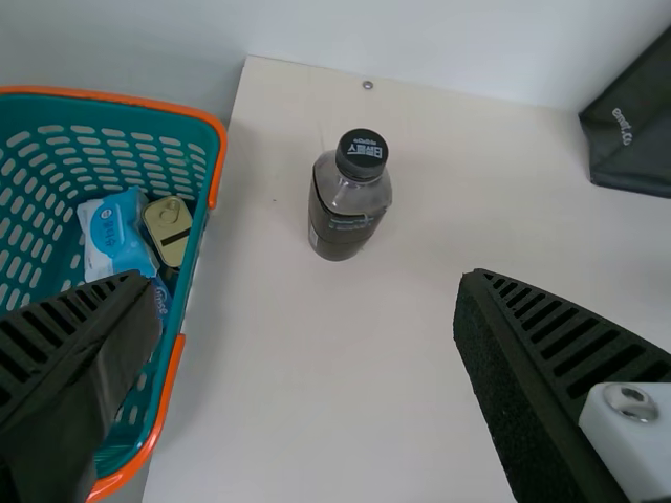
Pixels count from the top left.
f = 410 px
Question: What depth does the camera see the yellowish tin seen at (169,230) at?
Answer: 534 mm.

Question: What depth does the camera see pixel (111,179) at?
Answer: 555 mm.

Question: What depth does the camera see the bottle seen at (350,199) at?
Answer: 334 mm.

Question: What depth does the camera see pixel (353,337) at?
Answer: 420 mm.

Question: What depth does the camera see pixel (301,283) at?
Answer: 435 mm.

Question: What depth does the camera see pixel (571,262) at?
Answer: 491 mm.

